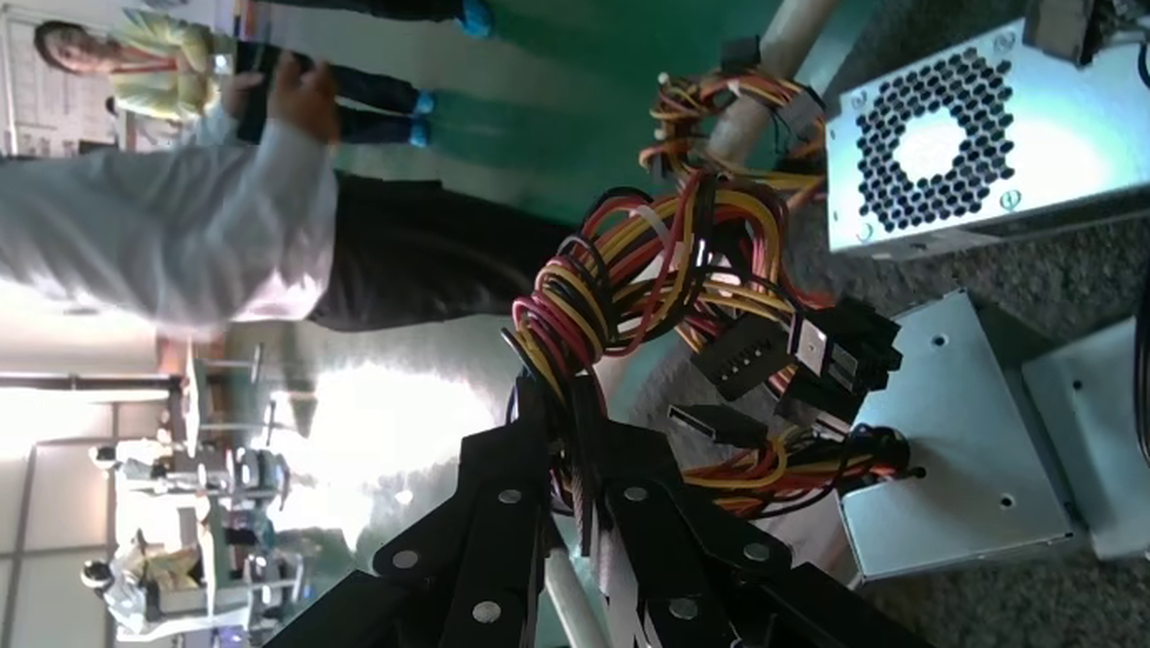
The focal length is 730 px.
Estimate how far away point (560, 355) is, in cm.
16.7
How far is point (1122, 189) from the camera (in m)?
0.278
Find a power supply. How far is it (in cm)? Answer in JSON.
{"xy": [994, 147], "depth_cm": 31.4}
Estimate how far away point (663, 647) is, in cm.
8.7
